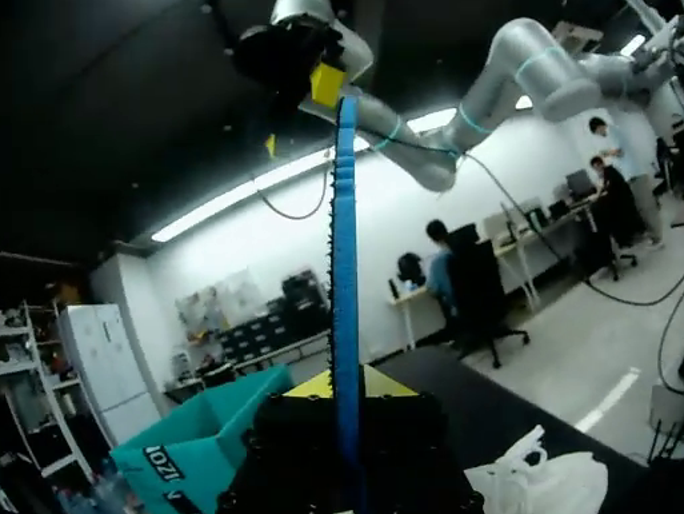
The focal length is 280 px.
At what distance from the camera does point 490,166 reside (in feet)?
10.651

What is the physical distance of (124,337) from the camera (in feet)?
8.328

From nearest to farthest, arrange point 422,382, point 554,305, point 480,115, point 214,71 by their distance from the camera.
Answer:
point 480,115, point 422,382, point 214,71, point 554,305

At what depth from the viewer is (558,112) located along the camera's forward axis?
0.980 feet

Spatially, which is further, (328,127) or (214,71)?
(328,127)

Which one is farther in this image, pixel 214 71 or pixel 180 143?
pixel 180 143

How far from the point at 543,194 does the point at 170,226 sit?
483.7 cm

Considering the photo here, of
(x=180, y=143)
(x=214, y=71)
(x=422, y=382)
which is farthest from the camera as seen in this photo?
(x=180, y=143)

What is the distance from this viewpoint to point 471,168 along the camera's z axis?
326.9 cm

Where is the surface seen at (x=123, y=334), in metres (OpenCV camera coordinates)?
(-2.636, 0.908, 2.533)

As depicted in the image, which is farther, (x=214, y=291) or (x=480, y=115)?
(x=214, y=291)

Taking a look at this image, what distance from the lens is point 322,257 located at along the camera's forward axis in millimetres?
3219

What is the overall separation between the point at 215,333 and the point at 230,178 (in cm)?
189.1

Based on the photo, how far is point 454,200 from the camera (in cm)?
322.9

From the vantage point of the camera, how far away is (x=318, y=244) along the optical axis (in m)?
3.243

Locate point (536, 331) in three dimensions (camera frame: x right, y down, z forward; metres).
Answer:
(1.678, 0.645, 1.953)

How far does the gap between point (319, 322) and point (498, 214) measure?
8.170 ft

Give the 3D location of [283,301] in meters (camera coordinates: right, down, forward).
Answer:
(-0.603, 0.449, 2.825)

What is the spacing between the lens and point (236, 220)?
3.373m

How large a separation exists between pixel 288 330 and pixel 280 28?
2.756 meters

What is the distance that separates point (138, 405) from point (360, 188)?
3.706 metres

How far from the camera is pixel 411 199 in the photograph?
128.66 inches

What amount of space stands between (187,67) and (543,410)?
2909mm
